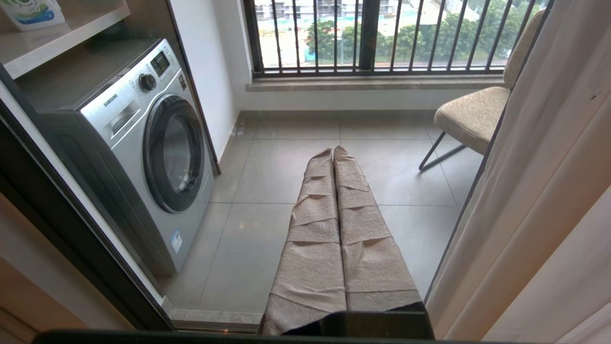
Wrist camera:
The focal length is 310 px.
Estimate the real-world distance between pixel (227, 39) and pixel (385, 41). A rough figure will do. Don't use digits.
Three feet
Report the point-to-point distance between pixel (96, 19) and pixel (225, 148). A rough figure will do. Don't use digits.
Three feet
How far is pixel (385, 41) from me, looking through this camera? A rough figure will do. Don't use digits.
Six feet
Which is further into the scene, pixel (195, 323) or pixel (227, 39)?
Pixel (227, 39)
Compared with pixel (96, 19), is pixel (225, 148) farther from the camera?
Yep
